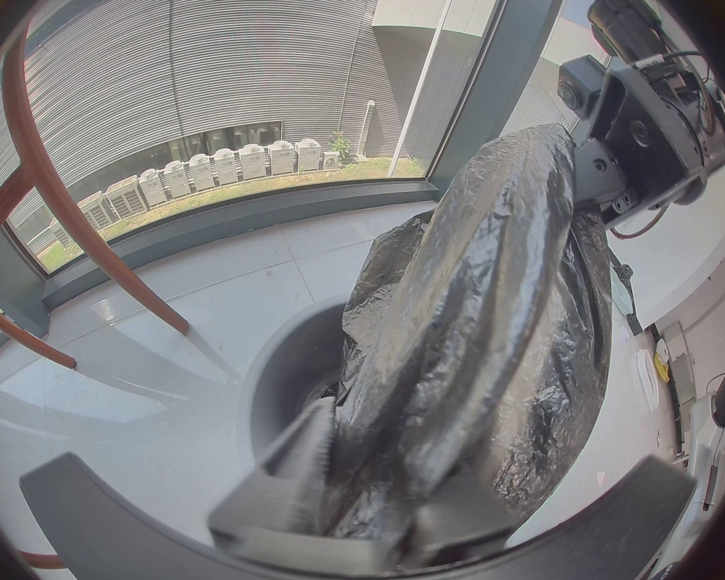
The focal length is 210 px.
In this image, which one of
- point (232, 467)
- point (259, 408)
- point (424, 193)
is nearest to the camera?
point (259, 408)

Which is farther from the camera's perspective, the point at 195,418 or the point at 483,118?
the point at 483,118

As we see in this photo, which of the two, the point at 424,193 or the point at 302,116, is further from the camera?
the point at 424,193

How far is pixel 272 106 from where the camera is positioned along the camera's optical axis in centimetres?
37.2

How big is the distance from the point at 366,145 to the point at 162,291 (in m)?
0.690

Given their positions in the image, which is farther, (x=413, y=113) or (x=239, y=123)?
(x=413, y=113)

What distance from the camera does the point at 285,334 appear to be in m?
0.162

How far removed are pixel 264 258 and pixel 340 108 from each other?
444mm

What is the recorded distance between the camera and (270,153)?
0.464m

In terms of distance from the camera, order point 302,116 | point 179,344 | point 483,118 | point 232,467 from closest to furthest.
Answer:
point 232,467 < point 179,344 < point 302,116 < point 483,118

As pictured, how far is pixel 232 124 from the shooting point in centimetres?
35.6

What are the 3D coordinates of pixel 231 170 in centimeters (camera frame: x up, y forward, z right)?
(30.9, 44.1, -33.2)

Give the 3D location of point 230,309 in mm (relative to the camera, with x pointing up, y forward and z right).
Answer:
(-41, 395, -276)

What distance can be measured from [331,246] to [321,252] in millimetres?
36

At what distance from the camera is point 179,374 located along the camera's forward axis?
0.975 feet

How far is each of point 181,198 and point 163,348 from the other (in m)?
0.376

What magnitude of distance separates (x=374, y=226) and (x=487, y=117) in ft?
1.782

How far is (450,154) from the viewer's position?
69.9 cm

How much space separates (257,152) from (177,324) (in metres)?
0.444

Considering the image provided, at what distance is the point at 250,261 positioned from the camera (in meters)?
0.472

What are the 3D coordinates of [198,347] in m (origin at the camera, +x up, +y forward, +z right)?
(-0.111, 0.336, -0.319)

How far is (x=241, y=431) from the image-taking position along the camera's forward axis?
11.7 centimetres

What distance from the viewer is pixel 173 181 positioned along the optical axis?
368mm
